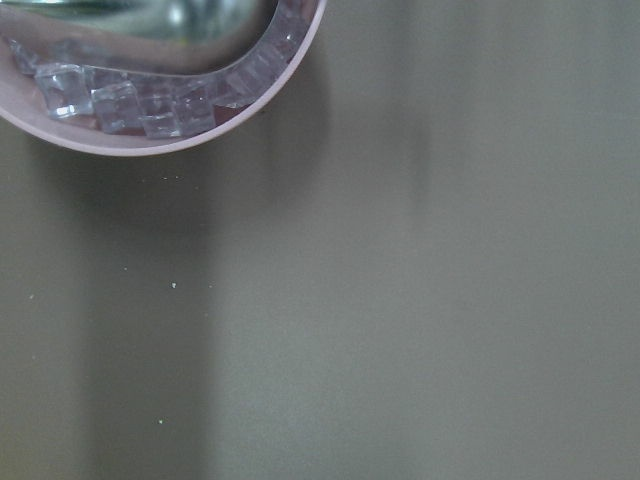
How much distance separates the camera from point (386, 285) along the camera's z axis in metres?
0.328

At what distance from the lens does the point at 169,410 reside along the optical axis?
330 millimetres

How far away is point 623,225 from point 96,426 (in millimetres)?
402

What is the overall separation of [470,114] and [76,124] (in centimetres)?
24.8

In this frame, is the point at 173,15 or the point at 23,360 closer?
the point at 173,15

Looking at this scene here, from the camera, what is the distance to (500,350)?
333 mm

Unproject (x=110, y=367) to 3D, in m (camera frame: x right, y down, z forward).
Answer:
(-0.149, 0.091, 0.327)

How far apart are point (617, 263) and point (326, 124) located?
0.230 meters

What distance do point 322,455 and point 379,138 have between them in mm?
231

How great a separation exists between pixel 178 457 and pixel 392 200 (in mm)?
240

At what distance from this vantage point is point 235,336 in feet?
1.074

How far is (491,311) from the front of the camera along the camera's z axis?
13.03 inches

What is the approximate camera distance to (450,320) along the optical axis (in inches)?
13.02

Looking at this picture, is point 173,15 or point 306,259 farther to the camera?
point 306,259

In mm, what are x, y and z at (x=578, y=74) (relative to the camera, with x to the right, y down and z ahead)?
(178, -114, 319)

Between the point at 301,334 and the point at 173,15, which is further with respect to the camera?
the point at 301,334

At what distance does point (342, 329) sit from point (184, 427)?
0.134 metres

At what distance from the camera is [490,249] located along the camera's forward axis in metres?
0.327

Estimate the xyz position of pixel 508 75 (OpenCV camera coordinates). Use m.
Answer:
(0.129, -0.112, 0.318)

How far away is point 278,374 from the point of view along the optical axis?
330 millimetres

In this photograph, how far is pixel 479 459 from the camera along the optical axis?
0.340 metres
